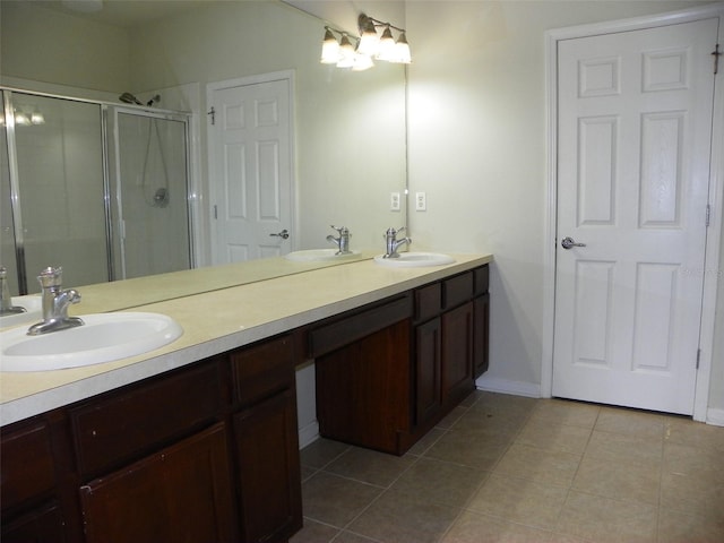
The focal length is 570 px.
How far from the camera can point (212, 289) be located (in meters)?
2.04

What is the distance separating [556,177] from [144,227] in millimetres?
2168

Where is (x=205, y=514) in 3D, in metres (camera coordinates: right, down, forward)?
(-0.38, 0.59, 1.38)

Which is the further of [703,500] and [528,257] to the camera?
[528,257]

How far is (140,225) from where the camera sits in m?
1.74

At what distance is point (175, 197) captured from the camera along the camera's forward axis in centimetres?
187

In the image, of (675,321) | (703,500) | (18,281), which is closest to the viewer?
(18,281)

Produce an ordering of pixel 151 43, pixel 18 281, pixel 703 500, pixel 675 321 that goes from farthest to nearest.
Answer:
pixel 675 321, pixel 703 500, pixel 151 43, pixel 18 281

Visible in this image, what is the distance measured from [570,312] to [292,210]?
164 centimetres

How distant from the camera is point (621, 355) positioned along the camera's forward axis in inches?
118

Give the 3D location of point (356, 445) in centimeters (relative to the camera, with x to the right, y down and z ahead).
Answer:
(-2, 81, 264)

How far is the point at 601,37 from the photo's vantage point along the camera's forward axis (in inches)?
113

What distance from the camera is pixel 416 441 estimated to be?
265cm

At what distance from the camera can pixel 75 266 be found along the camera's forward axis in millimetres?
1595

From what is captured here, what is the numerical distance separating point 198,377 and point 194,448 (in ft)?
0.55

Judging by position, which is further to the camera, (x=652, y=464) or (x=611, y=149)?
(x=611, y=149)

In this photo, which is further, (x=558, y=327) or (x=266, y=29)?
(x=558, y=327)

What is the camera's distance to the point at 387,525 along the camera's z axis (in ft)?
6.57

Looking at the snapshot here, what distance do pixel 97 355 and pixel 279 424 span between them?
24.4 inches

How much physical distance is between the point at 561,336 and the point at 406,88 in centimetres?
169

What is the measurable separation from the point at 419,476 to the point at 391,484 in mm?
128

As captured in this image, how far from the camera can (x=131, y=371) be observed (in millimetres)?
1160

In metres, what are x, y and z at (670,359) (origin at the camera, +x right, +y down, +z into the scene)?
(1.57, 0.45, 2.89)
